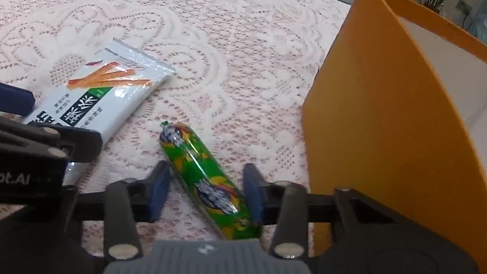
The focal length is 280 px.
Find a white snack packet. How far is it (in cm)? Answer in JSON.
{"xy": [107, 89], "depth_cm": 19.2}
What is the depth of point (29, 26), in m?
0.25
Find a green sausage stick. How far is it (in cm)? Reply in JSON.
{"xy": [214, 193], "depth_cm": 14.1}
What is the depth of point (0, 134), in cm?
7.4
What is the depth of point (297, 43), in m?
0.29
